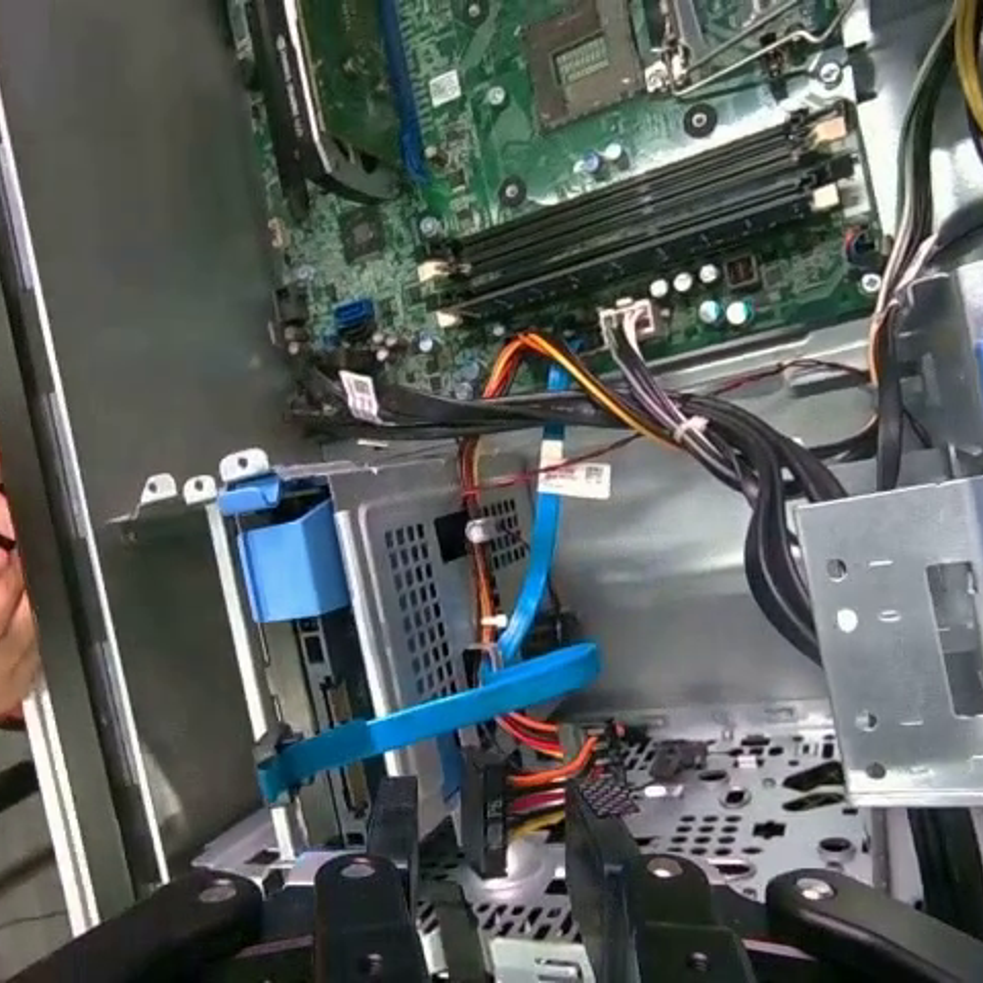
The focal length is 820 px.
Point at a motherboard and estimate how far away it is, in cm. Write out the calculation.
Location: (492, 168)
Edge pixels: (269, 198), (869, 198)
Apparent span = 869 - 269 = 600 px
True span ≈ 25.4 cm
Depth = focal length · true span / apparent span = 820 · 25.4 / 600 = 34.7 cm
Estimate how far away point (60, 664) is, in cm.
24.6
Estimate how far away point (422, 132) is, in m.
0.344
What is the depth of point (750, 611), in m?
0.321
